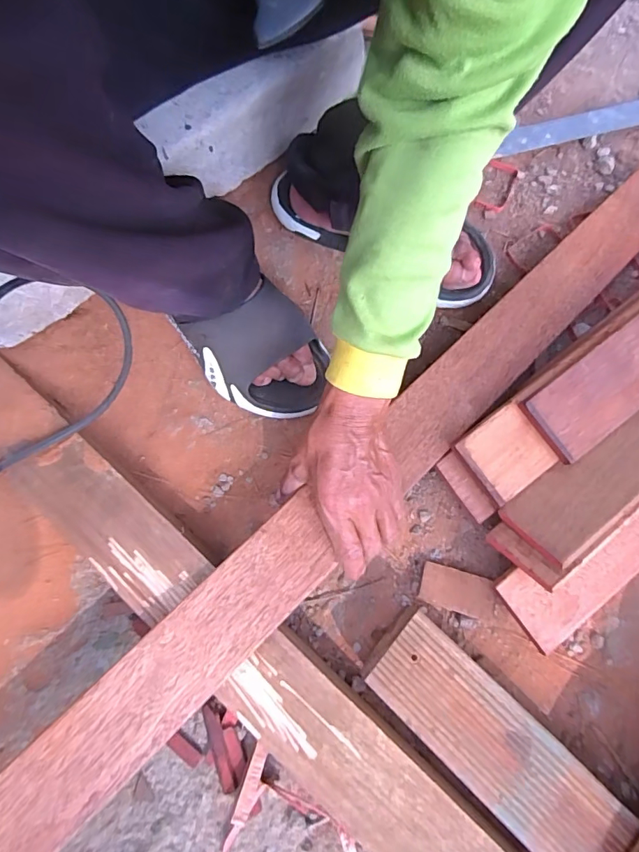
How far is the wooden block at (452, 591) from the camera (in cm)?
41.5
